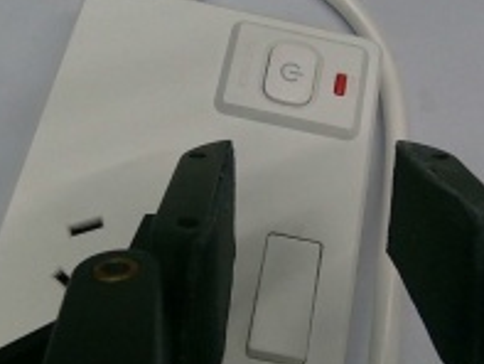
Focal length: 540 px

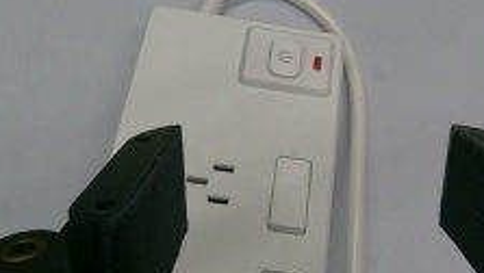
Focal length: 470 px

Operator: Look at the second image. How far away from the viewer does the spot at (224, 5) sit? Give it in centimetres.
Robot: Roughly 24 cm.
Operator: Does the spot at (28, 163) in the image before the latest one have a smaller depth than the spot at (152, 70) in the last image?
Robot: Yes.
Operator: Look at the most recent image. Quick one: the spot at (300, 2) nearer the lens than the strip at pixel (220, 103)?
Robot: No.
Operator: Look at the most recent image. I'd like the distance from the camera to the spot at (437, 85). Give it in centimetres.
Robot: Roughly 22 cm.
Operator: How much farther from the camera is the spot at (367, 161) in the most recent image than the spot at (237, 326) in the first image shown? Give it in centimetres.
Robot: 8 cm.
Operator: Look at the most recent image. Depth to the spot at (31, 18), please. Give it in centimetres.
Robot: Roughly 23 cm.
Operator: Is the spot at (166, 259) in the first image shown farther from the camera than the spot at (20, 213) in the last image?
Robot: No.
